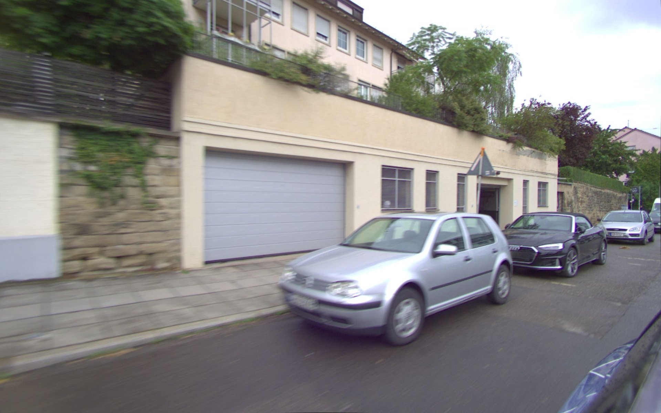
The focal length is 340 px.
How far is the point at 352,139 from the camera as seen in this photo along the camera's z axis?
9738 mm

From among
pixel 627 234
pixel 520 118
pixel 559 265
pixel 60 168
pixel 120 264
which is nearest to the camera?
pixel 60 168

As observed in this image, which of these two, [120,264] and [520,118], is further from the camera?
[520,118]

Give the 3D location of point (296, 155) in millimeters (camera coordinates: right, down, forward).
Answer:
(-745, -1134, 8498)

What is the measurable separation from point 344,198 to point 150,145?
5.40m

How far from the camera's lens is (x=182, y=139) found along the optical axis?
684cm

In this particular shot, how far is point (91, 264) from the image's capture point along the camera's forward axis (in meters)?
5.84

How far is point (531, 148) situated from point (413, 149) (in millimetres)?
10207

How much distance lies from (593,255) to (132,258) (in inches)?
407

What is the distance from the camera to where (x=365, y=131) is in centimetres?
1005

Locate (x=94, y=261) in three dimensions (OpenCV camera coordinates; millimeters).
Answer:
(-3969, 972, 5865)

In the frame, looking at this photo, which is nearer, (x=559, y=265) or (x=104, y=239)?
(x=104, y=239)

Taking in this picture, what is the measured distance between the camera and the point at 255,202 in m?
8.25

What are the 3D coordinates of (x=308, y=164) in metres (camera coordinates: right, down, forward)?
(-0.47, -0.99, 9.26)

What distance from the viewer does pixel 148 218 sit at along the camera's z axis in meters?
6.38

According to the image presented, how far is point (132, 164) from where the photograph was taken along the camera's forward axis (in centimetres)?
629

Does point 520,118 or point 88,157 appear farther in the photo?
point 520,118

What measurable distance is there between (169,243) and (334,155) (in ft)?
15.3

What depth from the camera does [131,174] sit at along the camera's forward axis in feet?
20.7

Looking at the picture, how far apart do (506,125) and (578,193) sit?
10.4 metres

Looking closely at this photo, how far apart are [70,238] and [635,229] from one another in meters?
19.7

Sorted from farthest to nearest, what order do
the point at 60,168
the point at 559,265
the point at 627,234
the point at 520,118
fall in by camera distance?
1. the point at 520,118
2. the point at 627,234
3. the point at 559,265
4. the point at 60,168

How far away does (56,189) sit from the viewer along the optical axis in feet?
18.2
